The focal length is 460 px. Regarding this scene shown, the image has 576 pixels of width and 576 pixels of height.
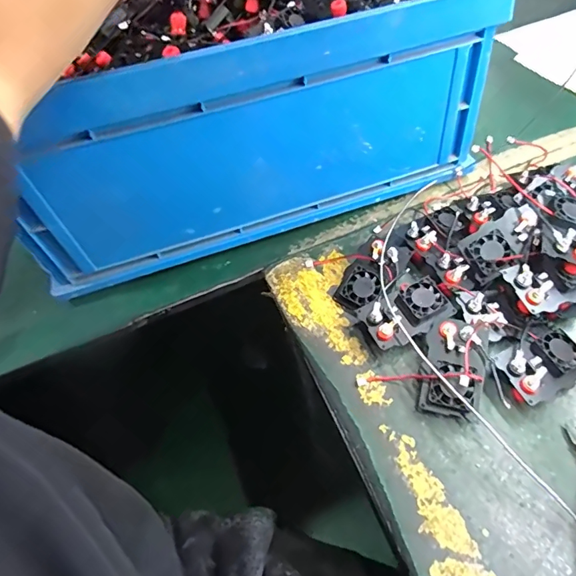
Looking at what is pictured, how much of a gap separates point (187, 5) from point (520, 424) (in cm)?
58.5

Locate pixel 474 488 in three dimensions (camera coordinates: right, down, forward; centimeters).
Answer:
(16.1, 17.1, 39.9)

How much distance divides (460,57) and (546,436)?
382 mm

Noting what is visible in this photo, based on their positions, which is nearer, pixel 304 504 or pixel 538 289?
pixel 538 289

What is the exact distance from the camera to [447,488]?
403mm

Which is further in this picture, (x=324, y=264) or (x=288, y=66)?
(x=324, y=264)

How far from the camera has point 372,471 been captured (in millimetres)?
419

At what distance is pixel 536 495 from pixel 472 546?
7.0 centimetres

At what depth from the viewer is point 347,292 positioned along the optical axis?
508mm

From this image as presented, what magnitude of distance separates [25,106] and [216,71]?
0.15 m

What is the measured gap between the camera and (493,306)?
460mm

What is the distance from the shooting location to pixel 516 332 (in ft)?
1.50

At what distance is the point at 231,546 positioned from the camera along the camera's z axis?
460 millimetres

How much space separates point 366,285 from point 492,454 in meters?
0.20

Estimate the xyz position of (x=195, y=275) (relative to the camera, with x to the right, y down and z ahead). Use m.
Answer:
(-0.108, -0.016, 0.565)

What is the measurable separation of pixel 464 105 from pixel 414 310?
246 millimetres

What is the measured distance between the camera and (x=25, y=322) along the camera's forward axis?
21.92 inches

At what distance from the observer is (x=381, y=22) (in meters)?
0.40

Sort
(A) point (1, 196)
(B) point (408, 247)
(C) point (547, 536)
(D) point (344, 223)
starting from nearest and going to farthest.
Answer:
(A) point (1, 196) → (C) point (547, 536) → (B) point (408, 247) → (D) point (344, 223)

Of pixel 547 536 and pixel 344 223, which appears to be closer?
pixel 547 536

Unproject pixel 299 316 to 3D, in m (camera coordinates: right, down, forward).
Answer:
(0.014, 0.030, 0.513)

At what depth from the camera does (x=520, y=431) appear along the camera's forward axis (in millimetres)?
417

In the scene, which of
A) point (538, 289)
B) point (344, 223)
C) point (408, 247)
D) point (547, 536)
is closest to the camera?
point (547, 536)
